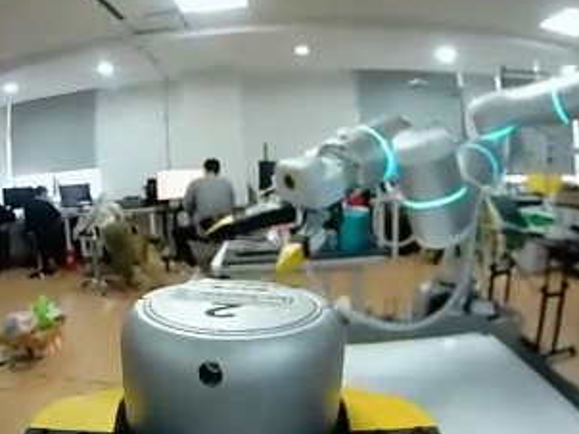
Depth-wise, the spot at pixel (41, 91) exceeds the spot at pixel (160, 377) by 448cm.
Of the spot at pixel (288, 64) and the spot at pixel (223, 0), the one with the larger depth is the spot at pixel (288, 64).
The distance from the spot at pixel (288, 64) to the spot at pixel (41, 91) is 335cm.
In camera coordinates, the spot at pixel (229, 93) has a depth of 490cm.
